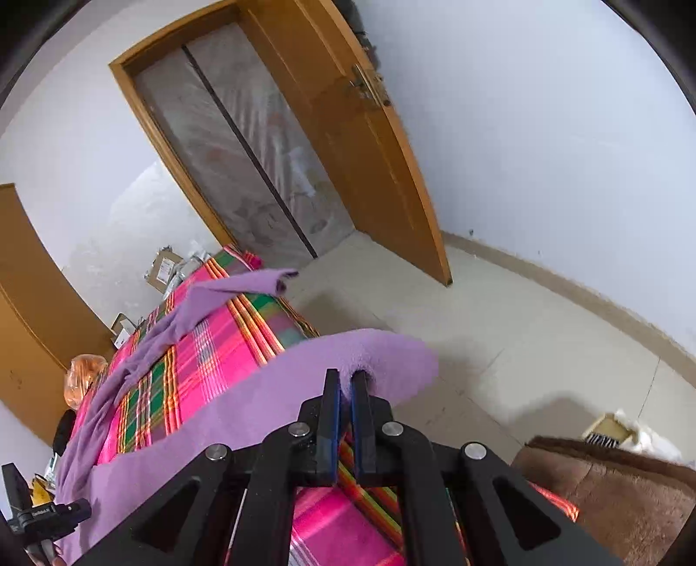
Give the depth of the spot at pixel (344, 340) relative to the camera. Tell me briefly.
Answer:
Roughly 15 cm from the viewpoint.
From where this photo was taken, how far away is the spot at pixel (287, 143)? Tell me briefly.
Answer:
Maybe 153 cm.
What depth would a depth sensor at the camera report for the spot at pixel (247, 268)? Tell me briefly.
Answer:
It's roughly 44 cm from the lens.
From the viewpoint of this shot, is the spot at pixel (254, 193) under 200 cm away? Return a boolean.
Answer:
True
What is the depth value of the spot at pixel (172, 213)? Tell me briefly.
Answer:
118 cm from the camera.
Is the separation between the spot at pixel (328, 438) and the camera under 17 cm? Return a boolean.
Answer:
True
